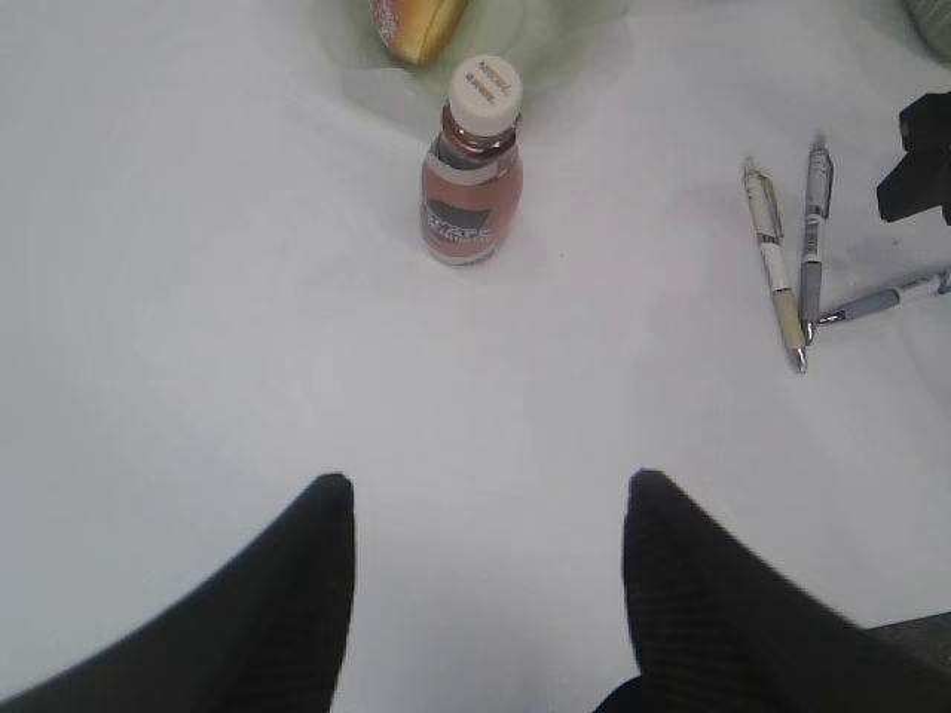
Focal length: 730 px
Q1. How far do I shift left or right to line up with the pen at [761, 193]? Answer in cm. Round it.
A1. Around 19 cm to the right.

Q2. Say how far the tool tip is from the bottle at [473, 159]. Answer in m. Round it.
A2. Looks like 0.26 m.

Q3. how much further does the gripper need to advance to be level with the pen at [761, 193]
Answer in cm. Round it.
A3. Around 40 cm to go.

